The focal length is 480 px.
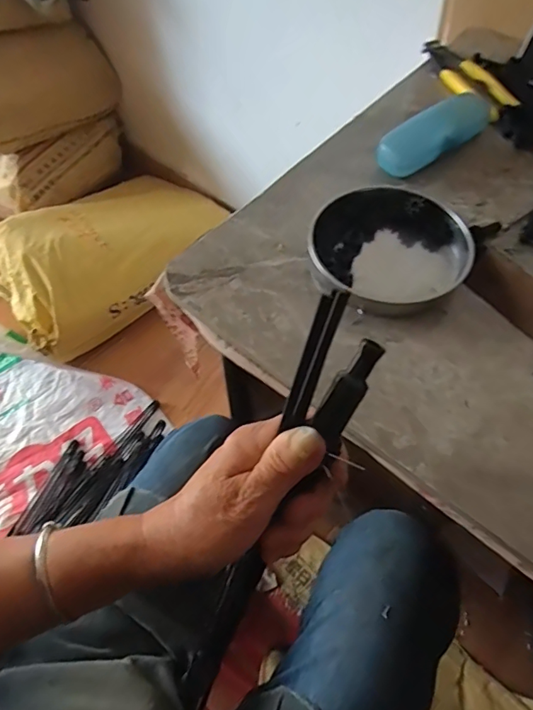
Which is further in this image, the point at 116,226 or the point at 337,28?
the point at 337,28

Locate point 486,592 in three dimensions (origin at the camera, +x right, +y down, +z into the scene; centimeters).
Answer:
(45.0, 48.7, 98.5)

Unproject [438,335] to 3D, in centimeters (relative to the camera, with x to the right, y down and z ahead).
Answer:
(14.5, -1.6, 40.6)

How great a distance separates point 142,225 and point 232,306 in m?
1.021

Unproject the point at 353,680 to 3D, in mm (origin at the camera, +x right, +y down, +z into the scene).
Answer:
(74, 278, 411)

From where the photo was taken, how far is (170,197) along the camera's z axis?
145.5 centimetres

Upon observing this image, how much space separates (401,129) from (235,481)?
42.8 cm

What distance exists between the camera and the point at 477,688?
0.924 meters

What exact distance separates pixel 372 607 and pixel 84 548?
0.293m

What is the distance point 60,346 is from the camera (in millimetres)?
1237

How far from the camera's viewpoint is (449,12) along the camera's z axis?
715 mm

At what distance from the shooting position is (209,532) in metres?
0.249

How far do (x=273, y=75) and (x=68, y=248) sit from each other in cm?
101.1

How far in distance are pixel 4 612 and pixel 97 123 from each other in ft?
5.207

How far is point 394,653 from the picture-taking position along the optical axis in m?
0.423

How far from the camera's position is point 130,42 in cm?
144.3

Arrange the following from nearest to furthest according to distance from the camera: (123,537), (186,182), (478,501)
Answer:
1. (123,537)
2. (478,501)
3. (186,182)

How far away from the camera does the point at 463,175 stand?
0.518m

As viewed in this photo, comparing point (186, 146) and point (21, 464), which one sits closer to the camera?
point (21, 464)

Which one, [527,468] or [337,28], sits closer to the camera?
[527,468]

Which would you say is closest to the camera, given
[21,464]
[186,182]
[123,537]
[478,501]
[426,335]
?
[123,537]

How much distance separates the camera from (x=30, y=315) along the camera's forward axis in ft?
3.906

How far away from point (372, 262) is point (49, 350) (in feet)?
3.326
